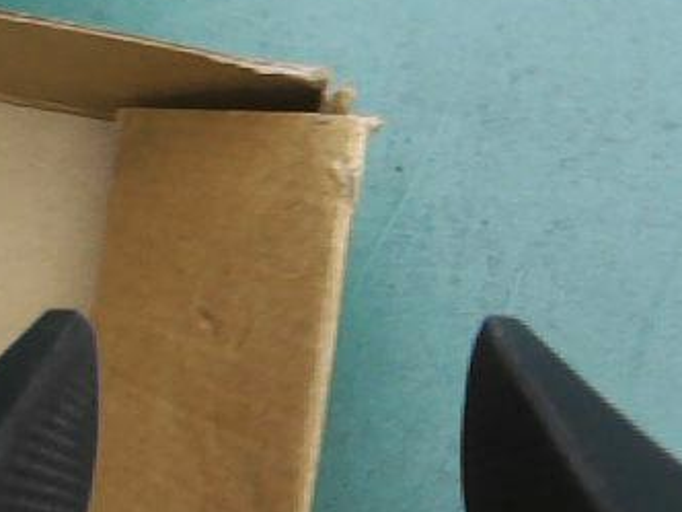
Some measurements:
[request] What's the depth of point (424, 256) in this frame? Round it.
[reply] 13 inches
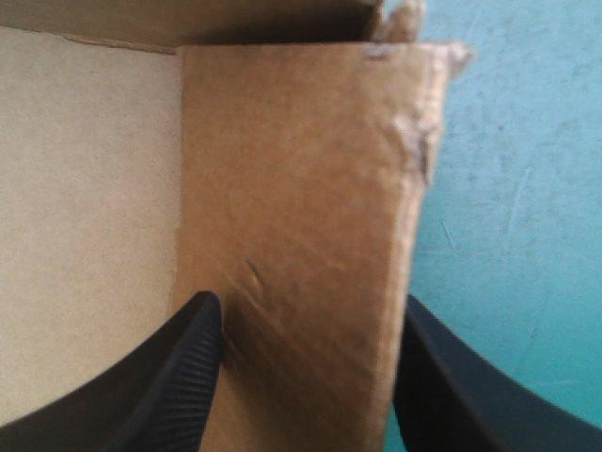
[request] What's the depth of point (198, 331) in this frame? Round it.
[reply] 4 inches
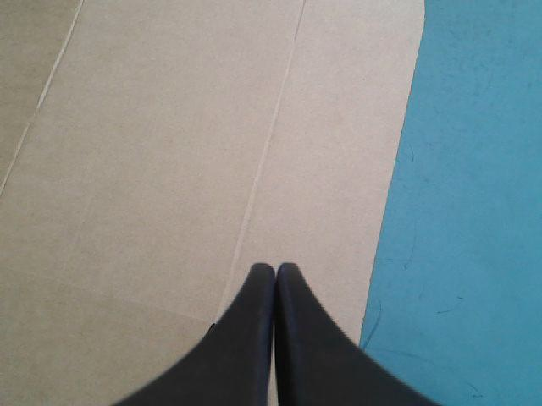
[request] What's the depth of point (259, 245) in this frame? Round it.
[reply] 12 inches
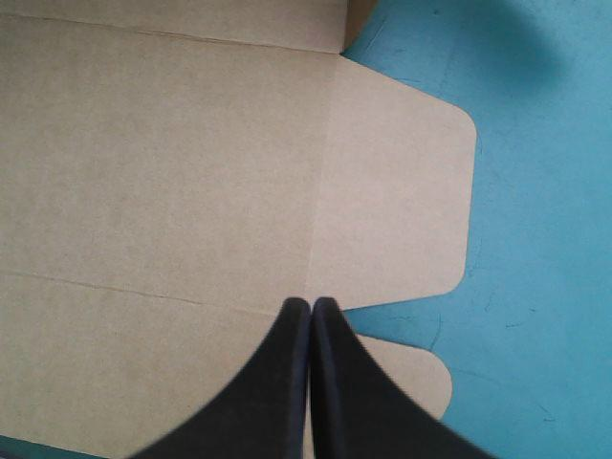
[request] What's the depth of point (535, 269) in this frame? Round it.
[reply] 12 inches
